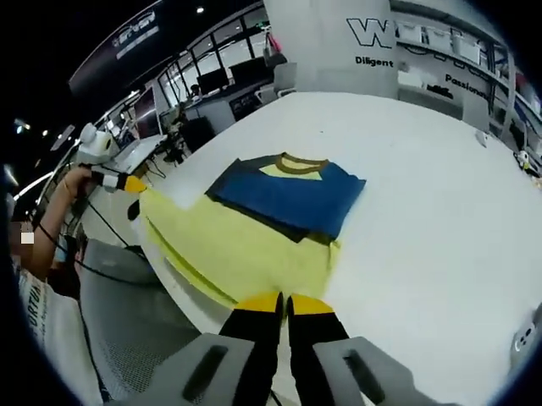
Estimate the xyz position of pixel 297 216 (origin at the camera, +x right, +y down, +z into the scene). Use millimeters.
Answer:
(29, 9, 308)

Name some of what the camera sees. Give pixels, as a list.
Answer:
- white pillar (340,42)
- shirt (242,254)

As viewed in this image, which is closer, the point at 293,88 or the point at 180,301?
the point at 180,301

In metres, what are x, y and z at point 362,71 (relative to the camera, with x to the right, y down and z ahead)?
(0.520, -0.907, 0.793)

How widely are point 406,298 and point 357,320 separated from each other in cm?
7.7

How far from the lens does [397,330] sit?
6.21 inches

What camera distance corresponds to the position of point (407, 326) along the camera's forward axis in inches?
6.13

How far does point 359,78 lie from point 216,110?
6.101 feet

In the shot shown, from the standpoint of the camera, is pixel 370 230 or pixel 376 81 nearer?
pixel 370 230

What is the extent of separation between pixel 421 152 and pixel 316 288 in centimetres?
45.8

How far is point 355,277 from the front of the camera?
8.91 inches

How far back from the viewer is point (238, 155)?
0.535m

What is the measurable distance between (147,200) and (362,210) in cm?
38.2

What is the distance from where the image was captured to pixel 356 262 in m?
0.240

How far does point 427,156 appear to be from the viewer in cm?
34.8

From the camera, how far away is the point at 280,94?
5.480 feet

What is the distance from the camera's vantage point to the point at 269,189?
37.8 cm

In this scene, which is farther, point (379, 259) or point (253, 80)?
point (253, 80)
